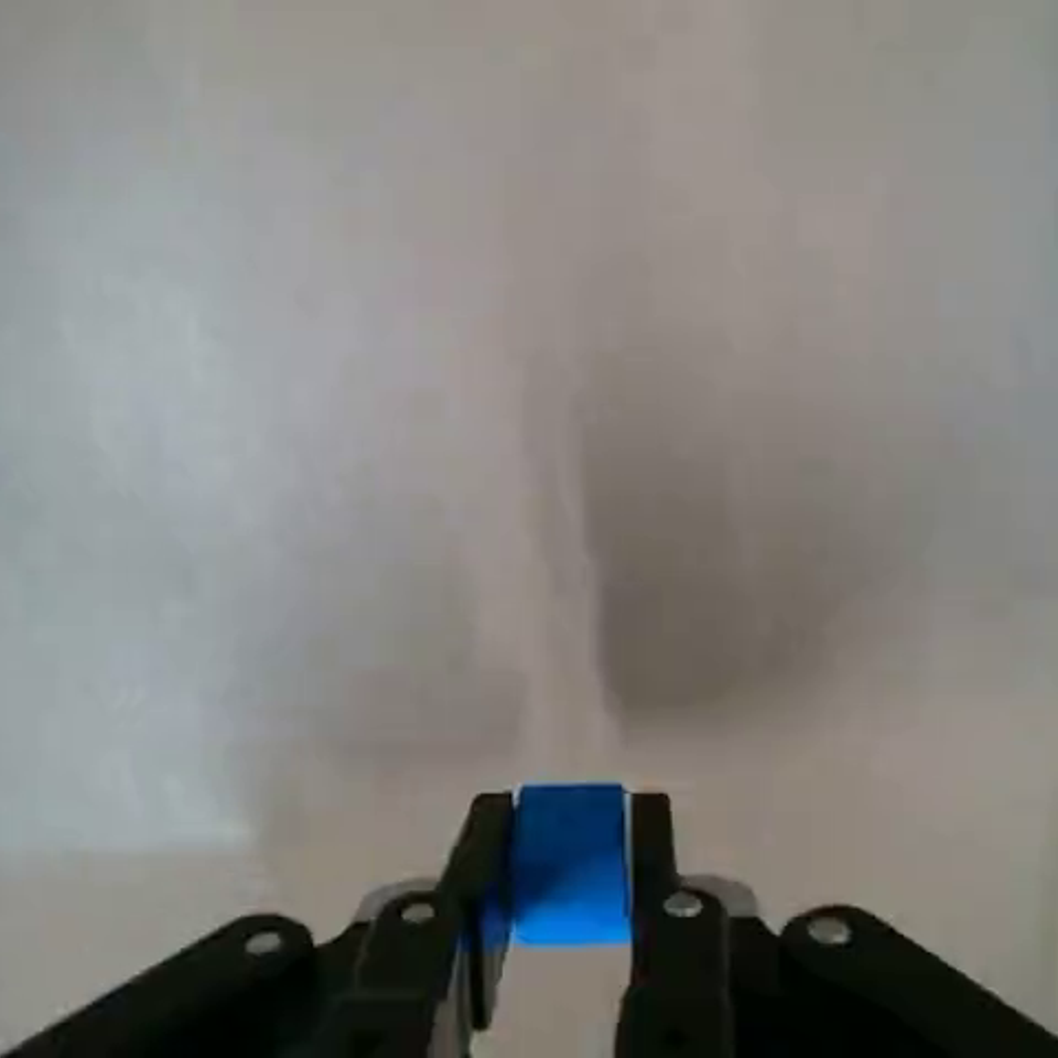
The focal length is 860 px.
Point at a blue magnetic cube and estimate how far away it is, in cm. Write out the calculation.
Location: (571, 876)
Endpoints: (566, 785), (566, 946)
Apparent size = 946 - 785 = 161 px
Real size: about 2.5 cm
Depth = focal length * real size / apparent size = 860 * 2.5 / 161 = 13.4 cm
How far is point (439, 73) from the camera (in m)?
0.139
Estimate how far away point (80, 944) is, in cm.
21.6
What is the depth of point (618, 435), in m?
0.164
